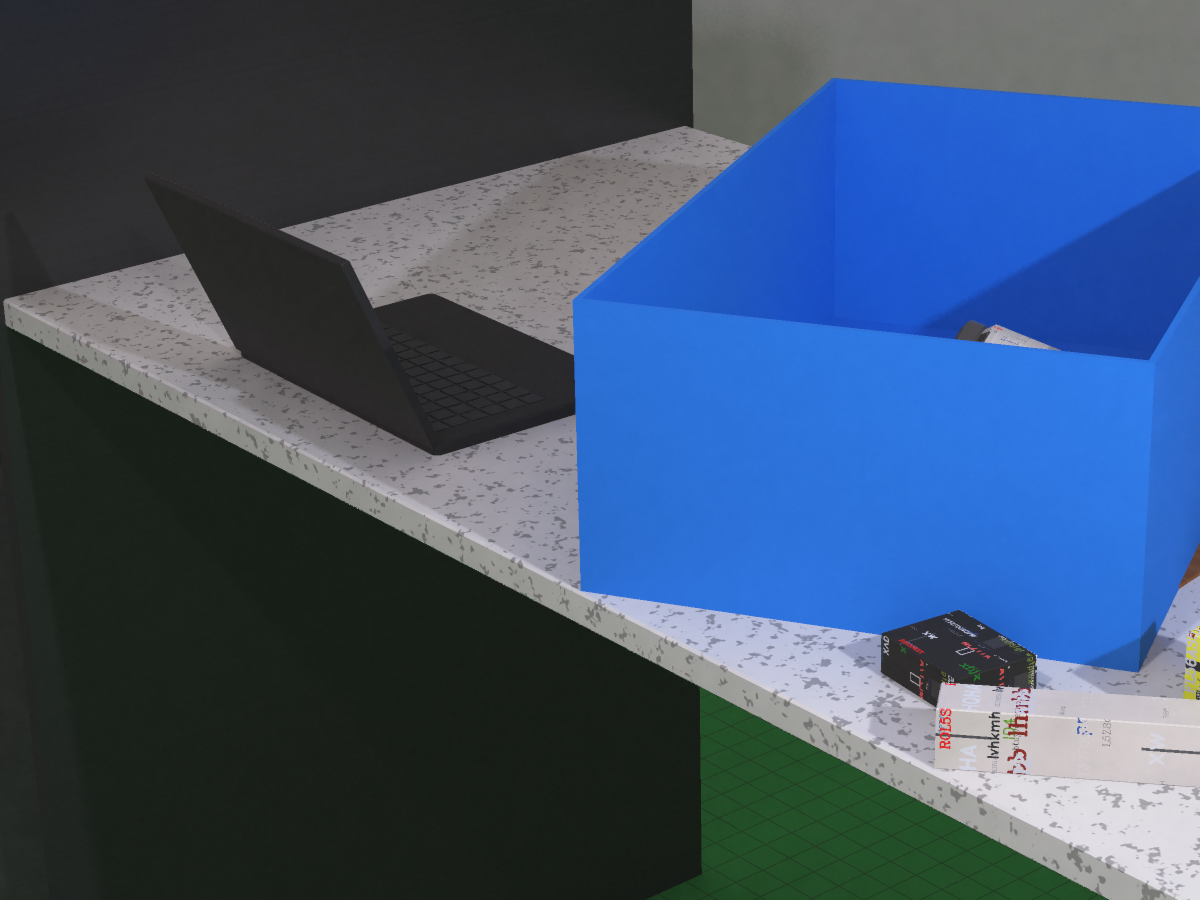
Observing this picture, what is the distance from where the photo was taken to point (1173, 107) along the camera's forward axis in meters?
2.400

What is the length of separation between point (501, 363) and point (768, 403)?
1.782 ft

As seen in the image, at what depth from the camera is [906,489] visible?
6.399ft

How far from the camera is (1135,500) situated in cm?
189.2

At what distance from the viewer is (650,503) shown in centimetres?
202.8

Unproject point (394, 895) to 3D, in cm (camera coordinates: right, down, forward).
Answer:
(-22.7, 49.3, 321.8)

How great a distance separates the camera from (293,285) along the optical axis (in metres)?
2.310

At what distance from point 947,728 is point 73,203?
1.210m

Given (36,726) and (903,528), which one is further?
(36,726)

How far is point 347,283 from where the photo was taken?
221.3 cm

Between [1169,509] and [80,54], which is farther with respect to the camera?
[80,54]

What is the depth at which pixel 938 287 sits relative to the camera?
8.318ft

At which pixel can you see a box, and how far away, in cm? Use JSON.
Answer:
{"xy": [954, 656], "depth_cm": 189.9}

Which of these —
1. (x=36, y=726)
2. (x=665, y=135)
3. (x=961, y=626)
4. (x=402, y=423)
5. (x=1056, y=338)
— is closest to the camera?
(x=961, y=626)

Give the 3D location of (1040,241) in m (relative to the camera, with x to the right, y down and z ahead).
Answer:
(0.376, -0.178, 2.485)

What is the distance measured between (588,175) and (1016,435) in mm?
1168

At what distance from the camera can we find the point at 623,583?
6.758 feet

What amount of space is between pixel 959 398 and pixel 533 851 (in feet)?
5.055
